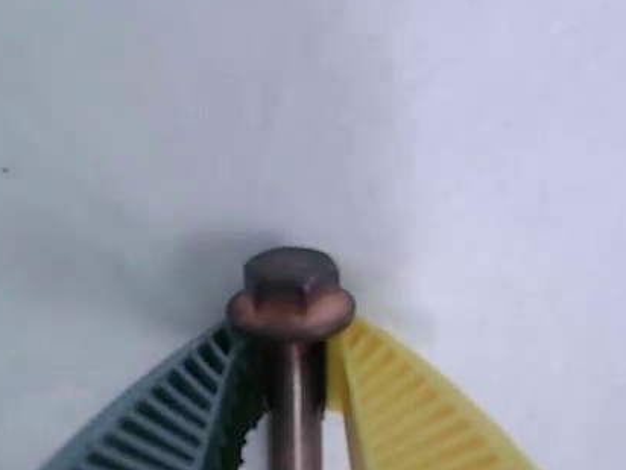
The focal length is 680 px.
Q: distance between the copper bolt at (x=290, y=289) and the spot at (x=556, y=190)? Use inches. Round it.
roughly 2 in
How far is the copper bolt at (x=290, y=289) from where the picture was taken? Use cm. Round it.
roughly 11 cm
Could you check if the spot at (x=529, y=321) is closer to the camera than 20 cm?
yes
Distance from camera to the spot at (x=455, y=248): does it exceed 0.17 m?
no
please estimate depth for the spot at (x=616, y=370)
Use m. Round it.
roughly 0.13 m
